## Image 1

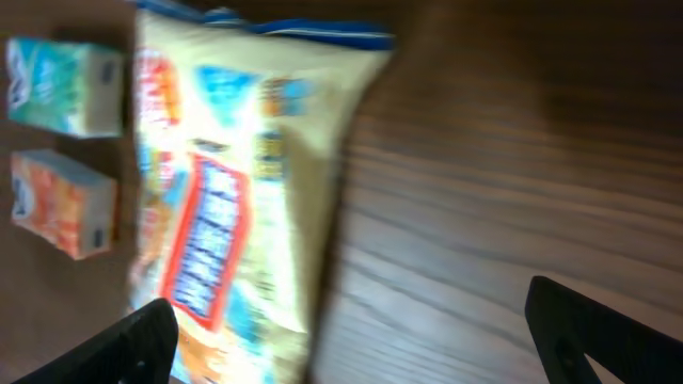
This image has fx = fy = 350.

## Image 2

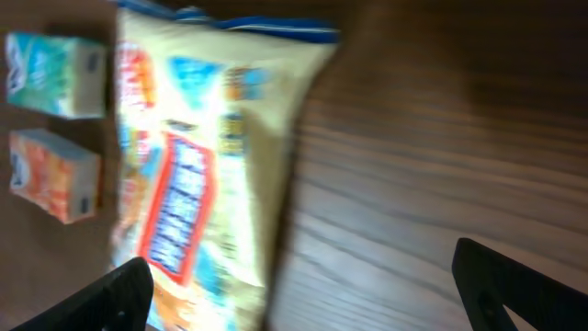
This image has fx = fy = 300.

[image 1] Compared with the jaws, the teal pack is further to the left in the image.
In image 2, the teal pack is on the left.
